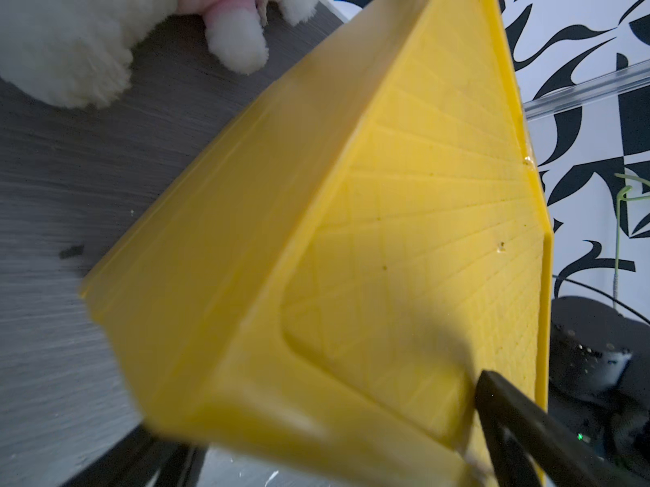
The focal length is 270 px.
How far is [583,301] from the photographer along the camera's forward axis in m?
0.22

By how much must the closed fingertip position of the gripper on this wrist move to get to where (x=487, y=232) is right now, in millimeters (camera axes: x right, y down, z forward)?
(68, -52, 23)

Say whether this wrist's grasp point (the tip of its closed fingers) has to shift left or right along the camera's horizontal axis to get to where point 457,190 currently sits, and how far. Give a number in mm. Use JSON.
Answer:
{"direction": "right", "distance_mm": 43}

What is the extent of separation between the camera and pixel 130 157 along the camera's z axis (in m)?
0.21

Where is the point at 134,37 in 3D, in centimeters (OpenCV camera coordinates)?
(-11.3, -11.5, 16.5)

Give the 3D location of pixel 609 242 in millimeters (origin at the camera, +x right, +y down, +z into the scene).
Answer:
(619, -3, 553)

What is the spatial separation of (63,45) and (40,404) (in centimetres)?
19.4

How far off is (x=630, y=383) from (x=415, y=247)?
0.828ft

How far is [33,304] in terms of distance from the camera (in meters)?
0.18

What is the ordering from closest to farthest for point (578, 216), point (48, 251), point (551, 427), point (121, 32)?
point (551, 427) < point (121, 32) < point (48, 251) < point (578, 216)

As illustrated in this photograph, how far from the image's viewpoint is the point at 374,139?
0.208 feet

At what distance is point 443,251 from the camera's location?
0.09 m

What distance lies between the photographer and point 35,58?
14.3 centimetres

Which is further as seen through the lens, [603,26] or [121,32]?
[603,26]

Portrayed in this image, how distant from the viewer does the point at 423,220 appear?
80 millimetres

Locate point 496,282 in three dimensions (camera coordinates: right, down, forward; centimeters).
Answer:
(8.3, 1.7, 12.8)

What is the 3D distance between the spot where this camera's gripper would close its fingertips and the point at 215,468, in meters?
0.22

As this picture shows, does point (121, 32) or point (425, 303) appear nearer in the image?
point (425, 303)

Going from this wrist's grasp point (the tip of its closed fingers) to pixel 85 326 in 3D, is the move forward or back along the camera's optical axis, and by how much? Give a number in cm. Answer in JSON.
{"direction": "forward", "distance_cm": 9.8}

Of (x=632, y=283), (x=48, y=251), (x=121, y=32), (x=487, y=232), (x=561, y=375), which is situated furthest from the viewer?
(x=632, y=283)

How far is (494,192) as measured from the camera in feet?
0.43

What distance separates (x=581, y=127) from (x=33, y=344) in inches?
36.89

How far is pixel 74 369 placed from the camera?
191 mm

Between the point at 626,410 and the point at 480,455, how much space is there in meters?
0.21

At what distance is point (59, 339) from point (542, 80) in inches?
33.63
